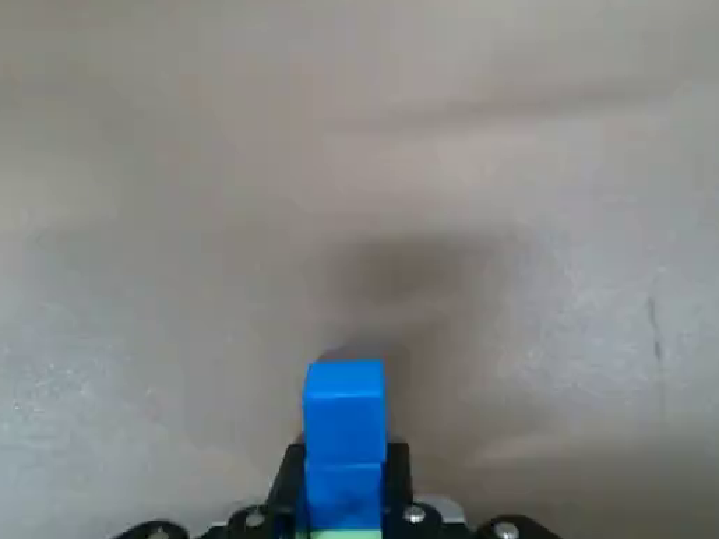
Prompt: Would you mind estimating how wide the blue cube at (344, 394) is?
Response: About 1.9cm, judging by the image.

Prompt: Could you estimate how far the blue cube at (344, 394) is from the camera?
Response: The blue cube at (344, 394) sits about 12.9cm away.

